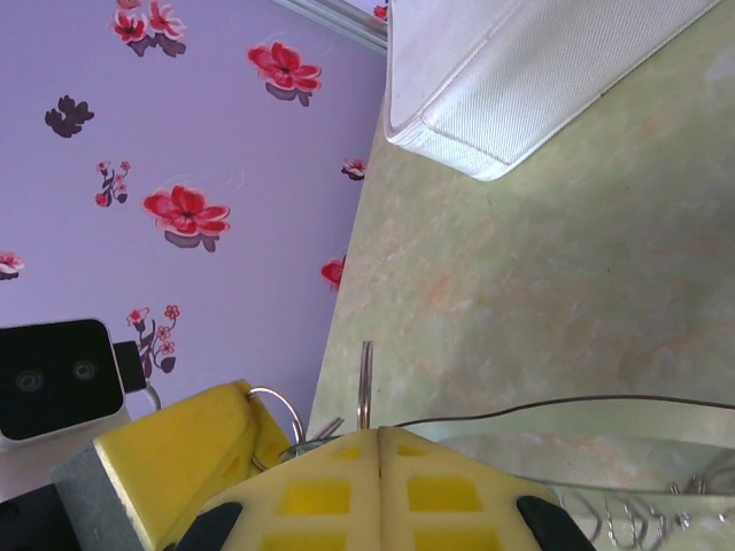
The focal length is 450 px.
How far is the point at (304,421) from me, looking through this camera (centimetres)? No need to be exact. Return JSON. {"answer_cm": 71}
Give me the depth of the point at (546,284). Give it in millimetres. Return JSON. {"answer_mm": 288}
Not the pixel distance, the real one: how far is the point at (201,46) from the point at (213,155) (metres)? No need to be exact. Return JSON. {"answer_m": 0.16}
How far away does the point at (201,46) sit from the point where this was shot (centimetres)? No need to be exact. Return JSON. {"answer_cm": 66}
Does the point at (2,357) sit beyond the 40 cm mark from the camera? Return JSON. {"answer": false}
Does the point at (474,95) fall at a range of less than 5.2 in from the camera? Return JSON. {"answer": false}
